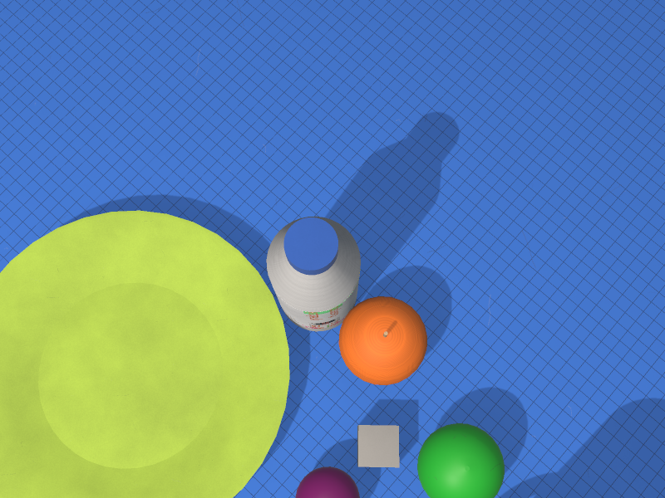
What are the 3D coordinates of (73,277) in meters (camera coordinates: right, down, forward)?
(-0.187, 0.021, 0.583)

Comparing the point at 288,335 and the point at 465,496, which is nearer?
the point at 465,496

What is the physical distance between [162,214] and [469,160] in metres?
0.232

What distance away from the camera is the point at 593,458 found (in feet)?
1.837

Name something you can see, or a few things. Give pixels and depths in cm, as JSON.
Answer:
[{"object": "ball", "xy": [460, 463], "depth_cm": 50.5}, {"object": "block", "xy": [377, 446], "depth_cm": 53.7}]

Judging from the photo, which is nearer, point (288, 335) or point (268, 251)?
point (268, 251)

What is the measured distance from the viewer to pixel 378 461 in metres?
0.534

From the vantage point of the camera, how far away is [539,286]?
58.8 centimetres

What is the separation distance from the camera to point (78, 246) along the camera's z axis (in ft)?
1.902

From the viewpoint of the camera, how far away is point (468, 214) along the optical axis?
0.601 metres

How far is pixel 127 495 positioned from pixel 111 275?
155 mm

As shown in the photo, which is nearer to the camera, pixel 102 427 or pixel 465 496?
pixel 465 496

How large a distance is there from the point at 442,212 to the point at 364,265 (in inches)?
2.81

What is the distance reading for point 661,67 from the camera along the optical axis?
24.72 inches

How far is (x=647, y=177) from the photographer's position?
0.607 metres

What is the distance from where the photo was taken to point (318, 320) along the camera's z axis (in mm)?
531

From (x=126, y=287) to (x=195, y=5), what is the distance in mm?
233

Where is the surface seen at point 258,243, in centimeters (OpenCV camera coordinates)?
(-5.5, -0.4, 59.8)
